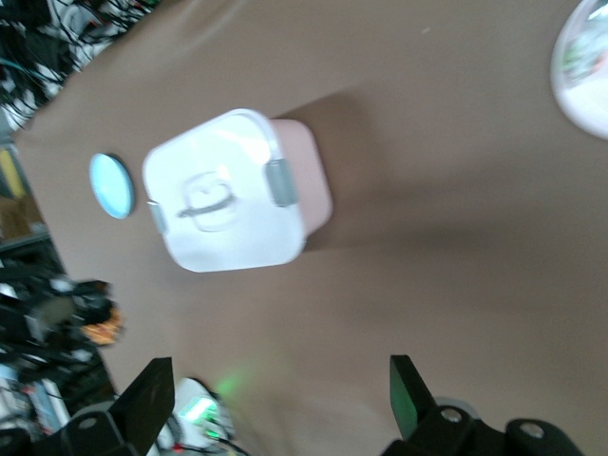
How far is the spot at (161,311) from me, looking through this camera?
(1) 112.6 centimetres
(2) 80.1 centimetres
(1)
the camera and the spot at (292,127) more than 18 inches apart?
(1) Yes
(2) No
(1)
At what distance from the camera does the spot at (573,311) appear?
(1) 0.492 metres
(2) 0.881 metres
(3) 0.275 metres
(1)
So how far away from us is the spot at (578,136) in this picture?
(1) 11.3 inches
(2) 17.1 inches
(2)
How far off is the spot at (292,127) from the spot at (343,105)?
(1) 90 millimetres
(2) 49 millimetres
(1)
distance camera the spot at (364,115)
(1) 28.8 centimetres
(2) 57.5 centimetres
(2)
